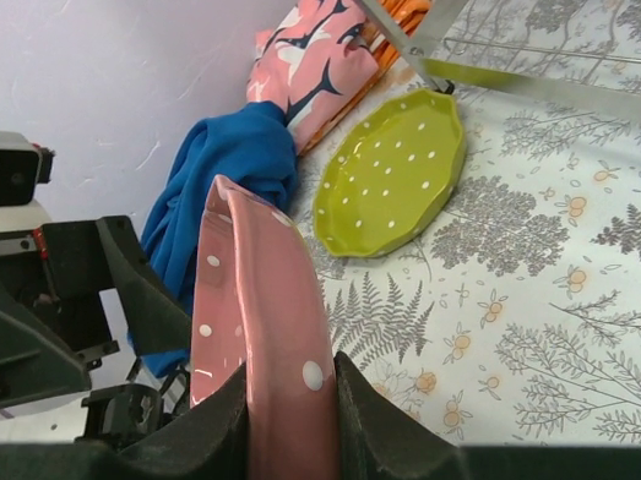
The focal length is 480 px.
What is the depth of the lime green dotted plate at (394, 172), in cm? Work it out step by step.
Real span ≈ 18.8 cm
Edge pixels: (339, 255), (445, 96)
Span in the image = √((445 - 339)² + (255 - 96)²) = 191 px
Distance from the camera = focal length × real span / span in the image = 480 × 18.8 / 191 = 47.2 cm
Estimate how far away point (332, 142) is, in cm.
63.5
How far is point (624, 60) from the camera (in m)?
0.364
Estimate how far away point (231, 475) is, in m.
0.081
